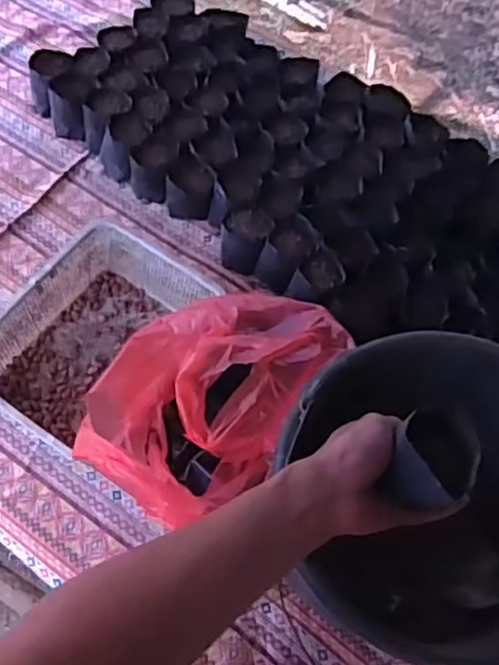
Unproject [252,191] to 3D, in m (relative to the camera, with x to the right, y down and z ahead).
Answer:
(-0.002, -0.187, 0.913)

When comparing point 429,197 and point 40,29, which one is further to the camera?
point 40,29

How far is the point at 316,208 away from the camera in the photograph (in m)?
0.914

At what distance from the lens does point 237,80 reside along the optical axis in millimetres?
1022

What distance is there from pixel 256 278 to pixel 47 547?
46.5cm

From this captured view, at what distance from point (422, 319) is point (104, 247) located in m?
0.427

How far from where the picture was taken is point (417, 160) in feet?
3.248

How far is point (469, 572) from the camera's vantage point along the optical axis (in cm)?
65.0

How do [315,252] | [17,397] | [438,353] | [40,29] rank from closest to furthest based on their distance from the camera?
[438,353] → [17,397] → [315,252] → [40,29]

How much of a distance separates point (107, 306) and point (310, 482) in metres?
0.488

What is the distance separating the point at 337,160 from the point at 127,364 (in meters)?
0.455

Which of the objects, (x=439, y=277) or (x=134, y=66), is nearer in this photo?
(x=439, y=277)

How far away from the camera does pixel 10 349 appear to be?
780mm

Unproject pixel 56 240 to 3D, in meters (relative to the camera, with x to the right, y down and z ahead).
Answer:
(-0.280, -0.130, 0.905)

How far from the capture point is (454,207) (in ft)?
3.128

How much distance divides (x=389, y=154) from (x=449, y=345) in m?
0.433

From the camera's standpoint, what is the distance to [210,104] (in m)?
0.991

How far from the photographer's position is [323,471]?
0.467 m

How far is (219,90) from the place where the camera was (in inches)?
39.64

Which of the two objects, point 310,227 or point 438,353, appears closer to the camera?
point 438,353

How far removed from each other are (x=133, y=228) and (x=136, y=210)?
0.114ft

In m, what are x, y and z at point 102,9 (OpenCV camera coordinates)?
(-0.266, -0.556, 1.181)

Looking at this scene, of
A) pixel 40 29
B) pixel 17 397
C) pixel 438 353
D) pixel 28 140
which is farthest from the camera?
pixel 40 29
